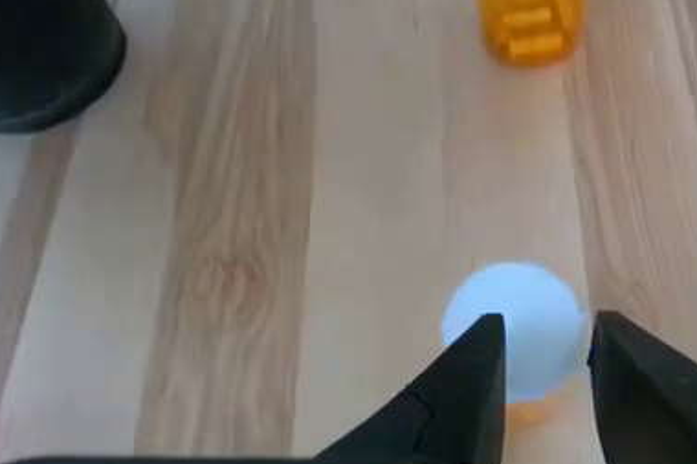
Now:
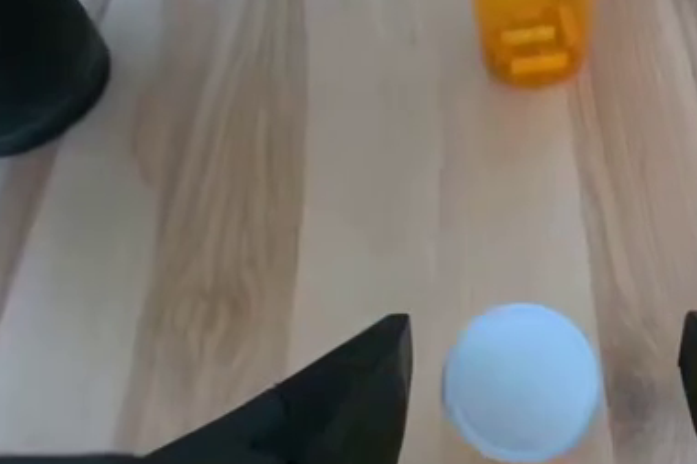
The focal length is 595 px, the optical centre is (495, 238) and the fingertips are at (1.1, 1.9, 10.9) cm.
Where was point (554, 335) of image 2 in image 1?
[544, 291]
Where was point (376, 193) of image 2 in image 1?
[382, 166]
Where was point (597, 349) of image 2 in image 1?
[586, 308]
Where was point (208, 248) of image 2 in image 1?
[224, 220]
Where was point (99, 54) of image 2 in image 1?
[117, 35]
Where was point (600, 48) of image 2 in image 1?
[595, 30]
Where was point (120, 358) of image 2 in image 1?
[143, 325]
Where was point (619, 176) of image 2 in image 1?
[610, 152]
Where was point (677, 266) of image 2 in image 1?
[663, 237]
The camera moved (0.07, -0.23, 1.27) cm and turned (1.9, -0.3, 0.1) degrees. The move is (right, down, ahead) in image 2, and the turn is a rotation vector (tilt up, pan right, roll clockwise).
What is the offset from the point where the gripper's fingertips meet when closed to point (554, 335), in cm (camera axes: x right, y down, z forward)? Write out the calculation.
Same point in image 1: (544, 291)
Lens distortion: small
Corrected for the turn = (544, 291) rotated by (-1.9, 0.3, -0.1) degrees = (547, 311)
Shift in y = 311 − 335 = -24 px
Pixels from centre = 311 − 238 = 73 px
Depth = (focal length × move down − pixels from centre × move ahead) / shift = (595 × (-0.23) − 73 × 1.27) / (-24) = (-136.85 − 92.71) / (-24) = -229.56 / (-24) = 9.6 cm
Right of the camera = (x − centre x) × depth / focal length = (554 − 495) × 9.6 / 595 = 1.0 cm
Down from the camera = (y − centre y) × depth / focal length = (335 − 238) × 9.6 / 595 = 1.6 cm
From the fingertips = (right, down, depth) − fingertips = (1.0, 1.6, 9.6) − (1.1, 1.9, 10.9) = (-0.1, -0.3, -1.3) cm
Between the fingers? yes
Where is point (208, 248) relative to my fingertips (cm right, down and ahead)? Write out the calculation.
Same point in image 1: (224, 220)
Lens distortion: small
Corrected for the turn = (224, 220) rotated by (-1.9, 0.3, -0.1) degrees = (228, 240)
Shift in x = 228 − 208 = 20 px
Pixels from centre = 228 − 495 = -267 px
Depth = (focal length × move right − pixels from centre × move ahead) / shift = (595 × 0.07 − (-267) × 1.27) / 20 = (41.65 − (-339.09)) / 20 = 380.74 / 20 = 19.0 cm
Right of the camera = (x − centre x) × depth / focal length = (208 − 495) × 19.0 / 595 = -9.2 cm
Down from the camera = (y − centre y) × depth / focal length = (248 − 238) × 19.0 / 595 = 0.3 cm
From the fingertips = (right, down, depth) − fingertips = (-9.2, 0.3, 19.0) − (1.1, 1.9, 10.9) = (-10.3, -1.6, 8.1) cm
Between the fingers? no
